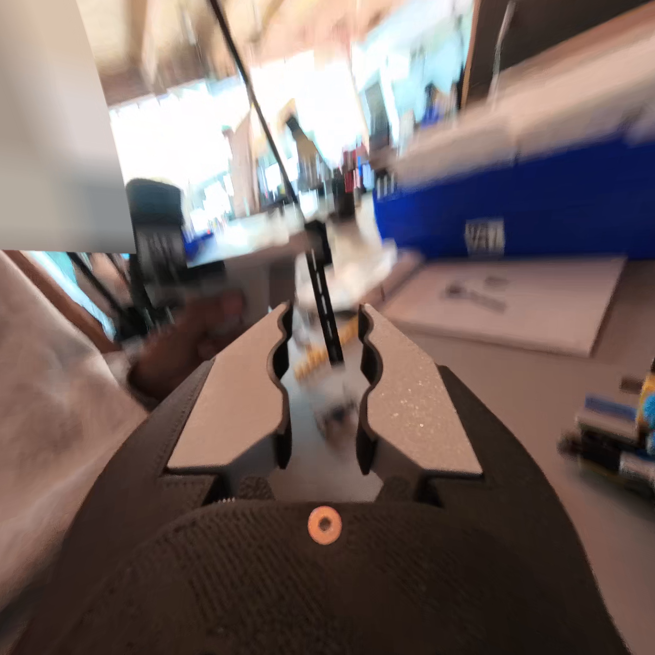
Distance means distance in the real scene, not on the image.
distance from the spot at pixel (472, 35) to the spot at pixel (482, 418): 589 mm
the spot at pixel (447, 224) vs the spot at pixel (649, 471) closest: the spot at pixel (649, 471)
the spot at pixel (133, 106) to the spot at pixel (447, 224) dist: 5806 mm
farthest of the spot at pixel (482, 418) and the spot at pixel (472, 35): the spot at pixel (472, 35)
lens-to-spot at pixel (555, 7) distance: 328 mm
true distance the spot at pixel (447, 32) to the spot at pixel (555, 7): 4958 mm
